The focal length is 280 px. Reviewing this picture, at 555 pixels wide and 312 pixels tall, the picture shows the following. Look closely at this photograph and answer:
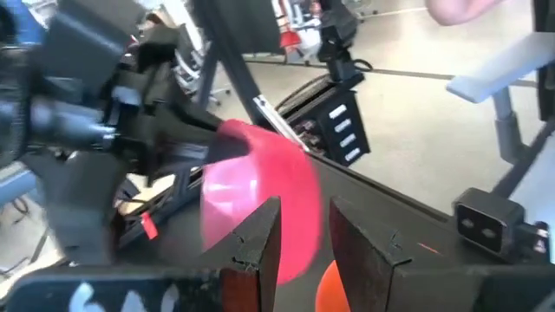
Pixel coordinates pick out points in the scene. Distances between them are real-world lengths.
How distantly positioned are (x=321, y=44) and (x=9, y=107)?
2.046ft

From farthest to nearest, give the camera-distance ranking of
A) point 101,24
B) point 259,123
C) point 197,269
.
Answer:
point 259,123 → point 101,24 → point 197,269

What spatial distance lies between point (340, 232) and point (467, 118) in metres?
2.013

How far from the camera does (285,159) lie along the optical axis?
17.4cm

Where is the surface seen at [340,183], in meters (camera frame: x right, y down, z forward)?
(0.091, 0.037, 0.421)

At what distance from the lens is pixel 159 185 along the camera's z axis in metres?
0.633

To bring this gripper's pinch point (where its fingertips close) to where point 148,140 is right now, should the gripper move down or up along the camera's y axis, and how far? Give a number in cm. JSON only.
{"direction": "up", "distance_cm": 3.0}

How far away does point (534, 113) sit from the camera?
153.0cm

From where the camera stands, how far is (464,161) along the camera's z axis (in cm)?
146.4

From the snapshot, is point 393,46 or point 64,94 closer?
point 64,94

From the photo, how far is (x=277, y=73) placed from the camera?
3990 millimetres

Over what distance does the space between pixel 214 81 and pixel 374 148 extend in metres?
1.519

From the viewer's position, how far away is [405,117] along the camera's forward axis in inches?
78.50

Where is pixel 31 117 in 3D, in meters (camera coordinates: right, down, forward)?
(-0.143, -0.024, 0.160)

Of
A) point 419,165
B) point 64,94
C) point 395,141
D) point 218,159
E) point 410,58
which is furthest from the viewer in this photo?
point 410,58

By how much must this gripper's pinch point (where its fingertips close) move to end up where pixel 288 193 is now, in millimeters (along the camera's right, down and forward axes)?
(-5, 2, 59)

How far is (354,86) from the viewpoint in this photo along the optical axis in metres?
0.686

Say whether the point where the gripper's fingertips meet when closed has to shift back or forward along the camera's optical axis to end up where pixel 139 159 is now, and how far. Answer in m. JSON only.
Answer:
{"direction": "forward", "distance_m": 0.071}

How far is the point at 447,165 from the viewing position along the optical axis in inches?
58.33

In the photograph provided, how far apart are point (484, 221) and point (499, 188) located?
514 mm

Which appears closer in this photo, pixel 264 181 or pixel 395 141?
pixel 264 181

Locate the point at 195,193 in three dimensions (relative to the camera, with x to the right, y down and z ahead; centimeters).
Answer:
(-17.0, 7.0, 56.6)

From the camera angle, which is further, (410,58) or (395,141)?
(410,58)

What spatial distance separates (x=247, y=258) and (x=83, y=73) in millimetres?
160

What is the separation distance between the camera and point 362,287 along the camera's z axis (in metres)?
0.074

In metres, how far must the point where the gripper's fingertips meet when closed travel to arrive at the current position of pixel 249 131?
0.095

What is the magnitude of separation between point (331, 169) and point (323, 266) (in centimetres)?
17.4
